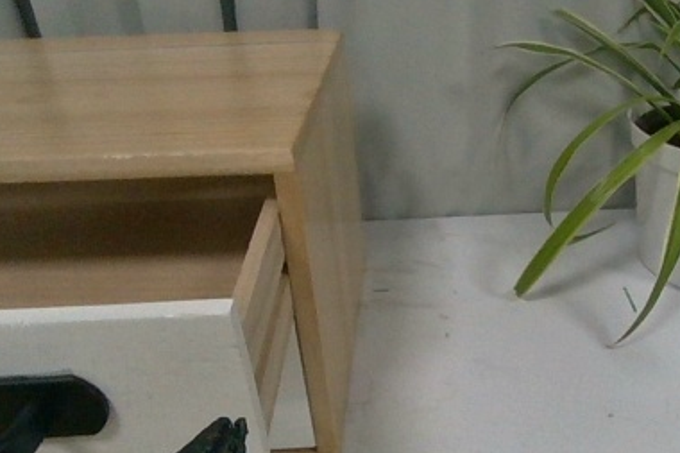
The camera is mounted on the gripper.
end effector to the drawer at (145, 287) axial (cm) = 25.3
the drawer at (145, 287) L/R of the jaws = left
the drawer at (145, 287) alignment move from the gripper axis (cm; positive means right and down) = (-17.3, 13.5)
